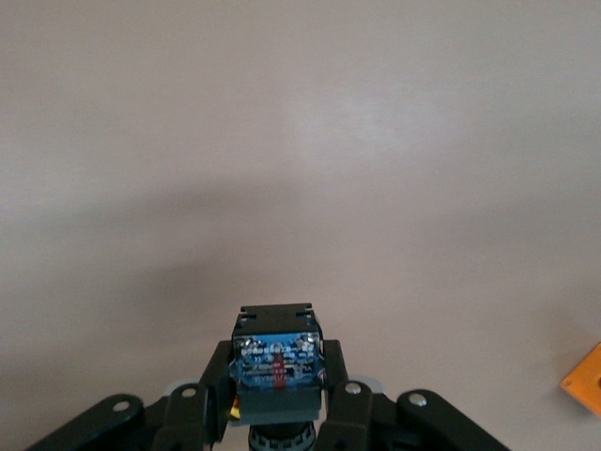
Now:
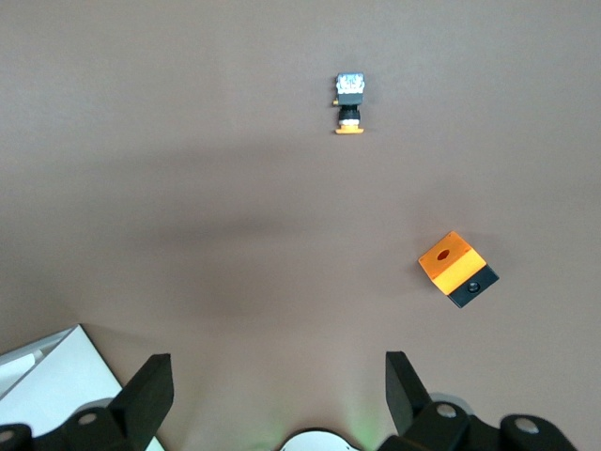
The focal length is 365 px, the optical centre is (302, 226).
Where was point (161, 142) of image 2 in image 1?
[209, 271]
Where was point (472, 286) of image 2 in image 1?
out of view
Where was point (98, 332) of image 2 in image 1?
out of view
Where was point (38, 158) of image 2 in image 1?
[30, 311]
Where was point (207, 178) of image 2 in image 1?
hidden
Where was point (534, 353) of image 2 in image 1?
out of view
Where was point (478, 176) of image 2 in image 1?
out of view
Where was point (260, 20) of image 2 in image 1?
[340, 102]
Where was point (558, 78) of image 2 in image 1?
out of view
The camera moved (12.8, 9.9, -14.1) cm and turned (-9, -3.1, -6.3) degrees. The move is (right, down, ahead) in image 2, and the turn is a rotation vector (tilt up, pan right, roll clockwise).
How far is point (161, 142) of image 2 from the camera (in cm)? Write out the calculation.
Match in image 1: (209, 271)
Lens distortion: small
With the camera's turn undone = (209, 271) rotated by (9, 3.1, 6.3) degrees = (229, 204)
Shift in x = 229 - 161 = 68 px
Pixels from centre = 229 - 302 = -73 px
Depth = (focal length * move right - pixels from centre * move ahead) / shift = (365 * 12.8 - (-73) * (-14.1)) / 68 = (4672 - 1029.3) / 68 = 3642.7 / 68 = 53.6 cm
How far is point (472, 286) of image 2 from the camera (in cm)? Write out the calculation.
Match in image 1: out of view, so can't triangulate
Estimated depth ≈ 51.4 cm
